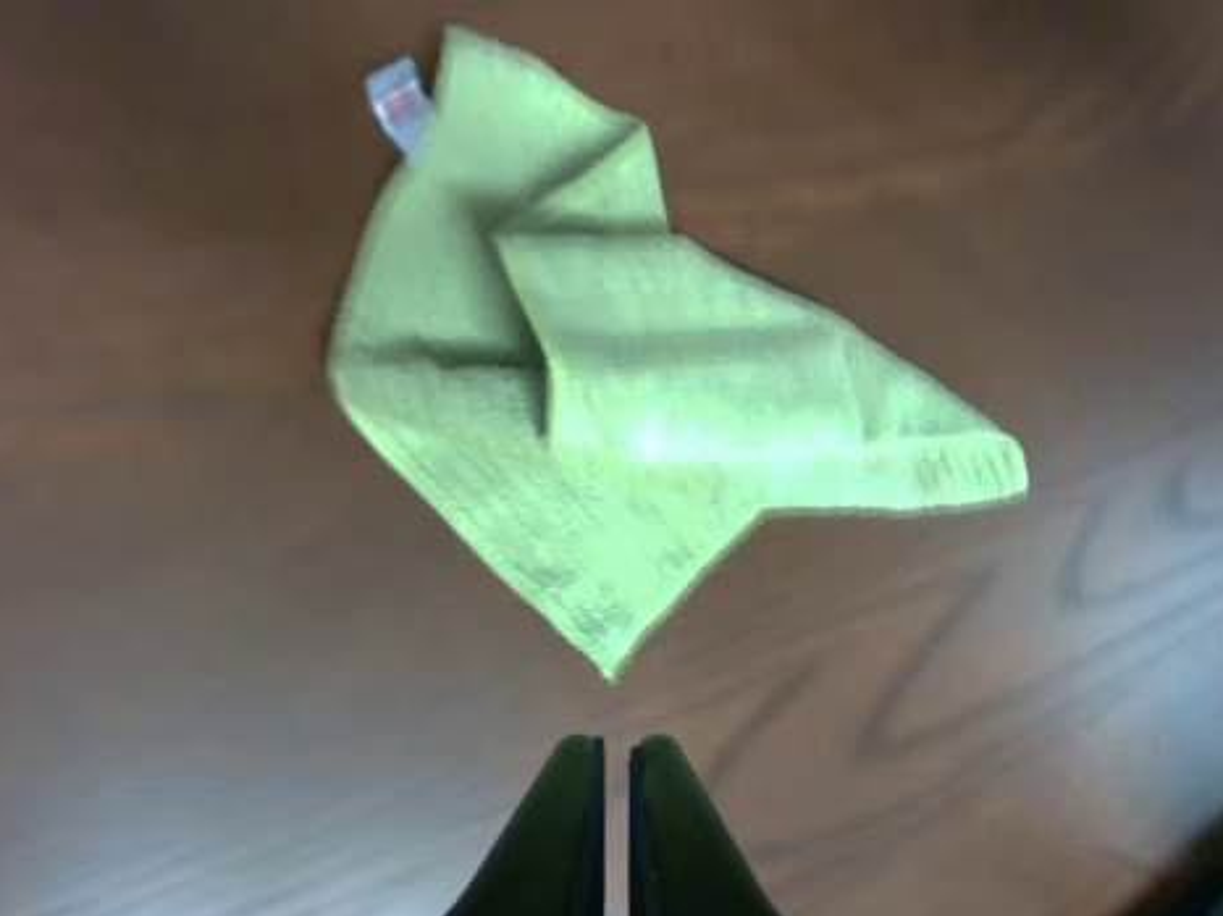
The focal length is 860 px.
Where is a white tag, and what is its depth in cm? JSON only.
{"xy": [402, 106], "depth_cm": 32.2}
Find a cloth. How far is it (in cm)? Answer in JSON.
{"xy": [536, 381], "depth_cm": 30.7}
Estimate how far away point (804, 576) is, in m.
0.373
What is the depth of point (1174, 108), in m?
0.493
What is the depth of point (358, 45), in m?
0.319
